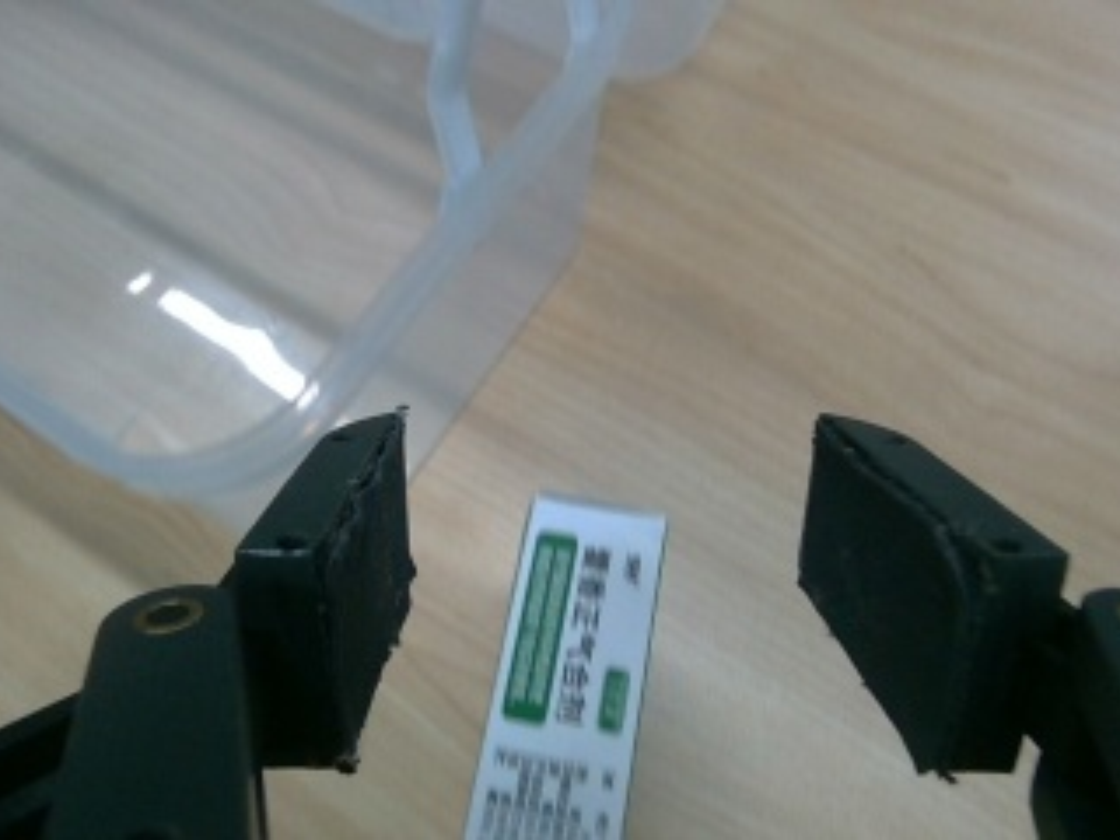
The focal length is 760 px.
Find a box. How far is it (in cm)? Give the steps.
Pixel: (551, 792)
Endpoints: (497, 665), (642, 689)
Span in the image = √((642 - 497)² + (689 - 665)²) = 147 px
Physical span ≈ 2.7 cm
Distance = focal length · physical span / span in the image = 760 · 2.7 / 147 = 14.0 cm
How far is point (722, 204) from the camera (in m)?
0.301
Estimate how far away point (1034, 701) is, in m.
0.070
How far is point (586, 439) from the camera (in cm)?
26.0
